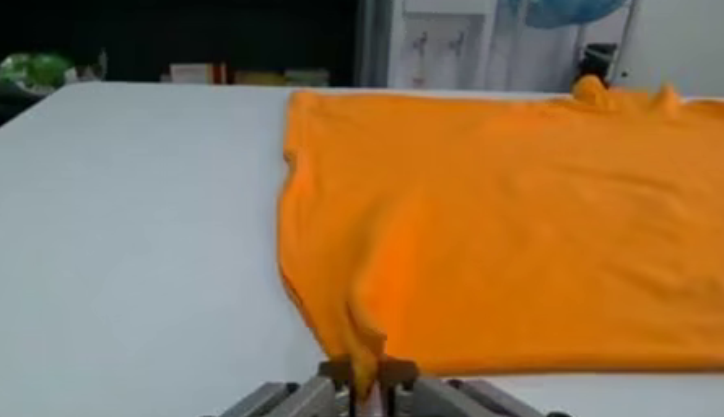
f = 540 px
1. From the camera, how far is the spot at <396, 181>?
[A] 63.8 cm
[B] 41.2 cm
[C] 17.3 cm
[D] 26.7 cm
[B] 41.2 cm
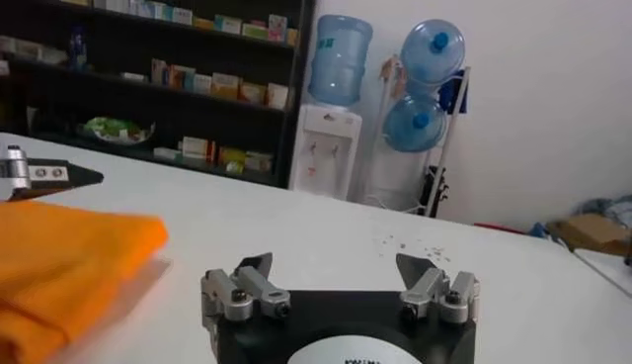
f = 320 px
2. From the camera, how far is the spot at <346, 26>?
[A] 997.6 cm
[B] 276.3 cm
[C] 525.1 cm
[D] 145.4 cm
[D] 145.4 cm
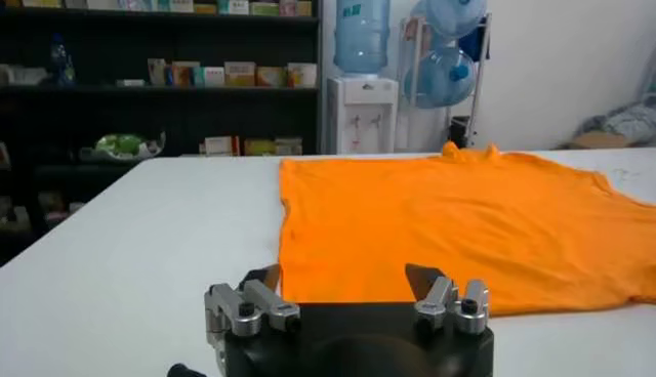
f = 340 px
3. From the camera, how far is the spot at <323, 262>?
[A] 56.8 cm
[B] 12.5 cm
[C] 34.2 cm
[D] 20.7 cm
[C] 34.2 cm
